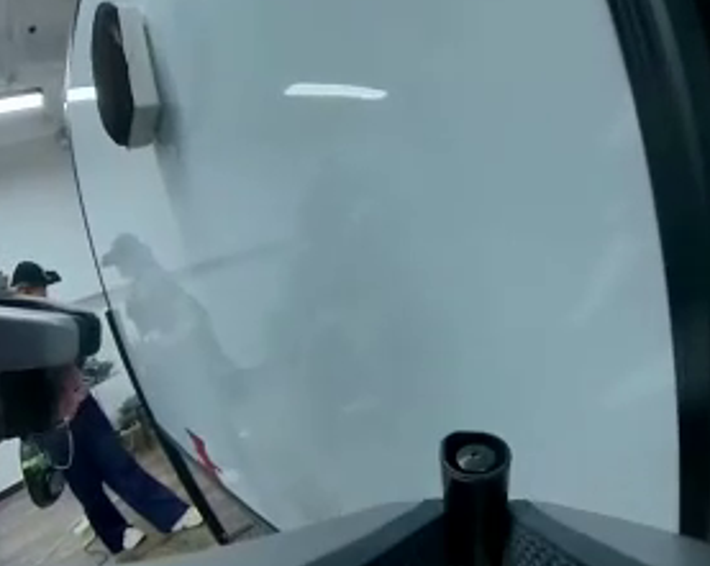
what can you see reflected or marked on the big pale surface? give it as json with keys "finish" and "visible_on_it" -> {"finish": "glossy", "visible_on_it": ["a bright streak of light", "a faint reflection of a person in a cap", "a small red mark near the lower left"]}
Of the point at column 470, row 531 and the surface at column 283, row 423, which one is farther from the camera? -> surface at column 283, row 423
Please tell me the depth of the surface at column 593, row 24 as seen from the camera. Use inches. Just the number. -> 2.7
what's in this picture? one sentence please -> a close, wide-angle view of a glossy pale surface, with a dark block-shaped thing stuck on it at the upper left, a dark cylindrical part at the bottom, and a person in a dark cap and navy pants partly visible at the left.
Can you estimate how far the point at column 470, row 531 is from the surface at column 370, row 57 in inches? Just the number. -> 5.8
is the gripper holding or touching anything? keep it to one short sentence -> it doesn't look like it's holding anything, though i can't tell for sure if it's touching the pale surface.
